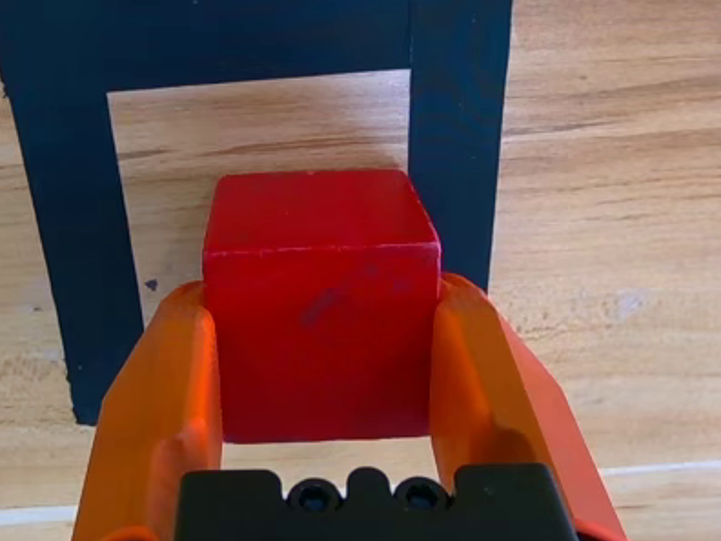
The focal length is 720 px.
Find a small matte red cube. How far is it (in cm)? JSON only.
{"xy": [319, 257], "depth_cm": 12.0}
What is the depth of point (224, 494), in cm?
7.8
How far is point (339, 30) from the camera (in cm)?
14.3
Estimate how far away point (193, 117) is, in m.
0.15
